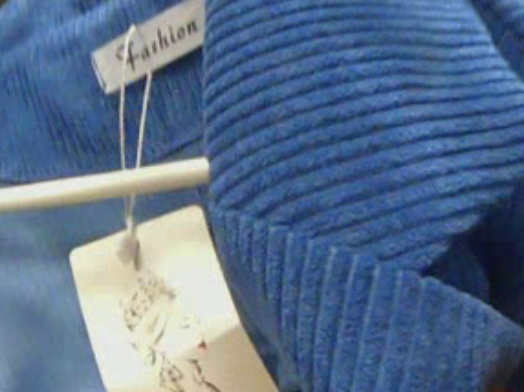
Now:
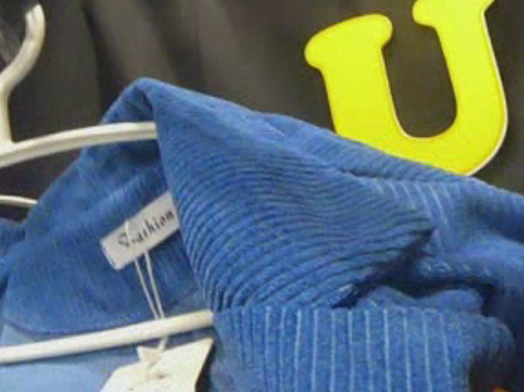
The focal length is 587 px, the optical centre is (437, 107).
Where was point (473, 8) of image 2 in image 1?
out of view
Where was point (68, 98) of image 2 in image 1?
hidden
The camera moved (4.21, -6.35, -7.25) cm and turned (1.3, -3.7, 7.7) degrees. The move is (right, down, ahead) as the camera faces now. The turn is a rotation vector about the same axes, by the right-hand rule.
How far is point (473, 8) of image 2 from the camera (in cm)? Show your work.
In image 1: out of view, so can't triangulate
Estimated depth ≈ 79.9 cm
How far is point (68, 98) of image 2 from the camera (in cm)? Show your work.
In image 1: hidden, so can't triangulate
Estimated depth ≈ 93.0 cm
